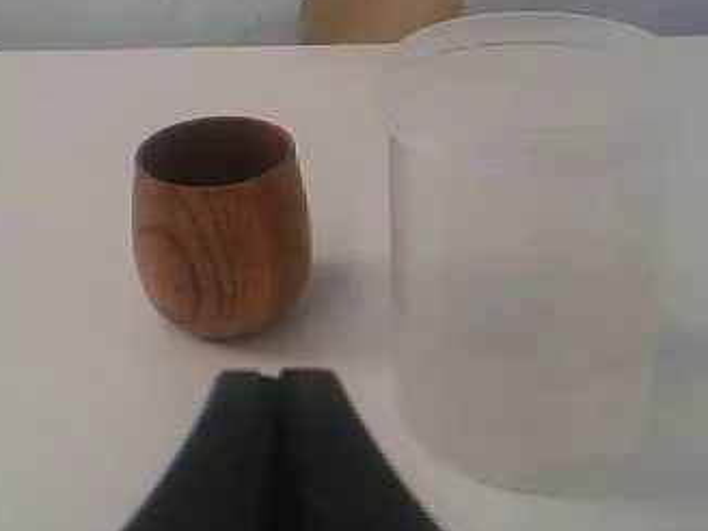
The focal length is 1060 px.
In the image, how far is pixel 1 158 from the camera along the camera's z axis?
23.55 inches

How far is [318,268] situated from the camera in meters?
0.503

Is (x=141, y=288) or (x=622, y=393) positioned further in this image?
(x=141, y=288)

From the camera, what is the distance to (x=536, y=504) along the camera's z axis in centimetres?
38.3

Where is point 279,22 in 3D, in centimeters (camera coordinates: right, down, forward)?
(-5.5, -18.2, 78.1)

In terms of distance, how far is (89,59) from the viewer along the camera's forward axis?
0.724 metres

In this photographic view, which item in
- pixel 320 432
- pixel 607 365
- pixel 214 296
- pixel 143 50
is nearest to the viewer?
pixel 320 432

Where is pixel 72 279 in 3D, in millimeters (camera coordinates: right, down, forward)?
(-132, 7, 493)

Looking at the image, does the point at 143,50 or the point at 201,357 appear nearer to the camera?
the point at 201,357

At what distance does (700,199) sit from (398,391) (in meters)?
0.230

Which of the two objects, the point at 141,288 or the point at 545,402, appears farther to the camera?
the point at 141,288

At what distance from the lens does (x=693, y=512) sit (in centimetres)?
38.1

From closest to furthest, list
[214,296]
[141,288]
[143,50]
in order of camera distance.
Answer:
[214,296]
[141,288]
[143,50]

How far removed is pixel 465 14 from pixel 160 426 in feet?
1.562

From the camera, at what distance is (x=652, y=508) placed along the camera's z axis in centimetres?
38.2

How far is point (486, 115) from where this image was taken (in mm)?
323

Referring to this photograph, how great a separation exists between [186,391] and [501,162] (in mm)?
179

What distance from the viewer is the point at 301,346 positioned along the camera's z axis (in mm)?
453

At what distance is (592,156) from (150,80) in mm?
445

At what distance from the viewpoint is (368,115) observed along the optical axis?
2.112 feet

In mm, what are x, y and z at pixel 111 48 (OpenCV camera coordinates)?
(-184, -164, 785)

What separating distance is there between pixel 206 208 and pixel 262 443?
311 millimetres
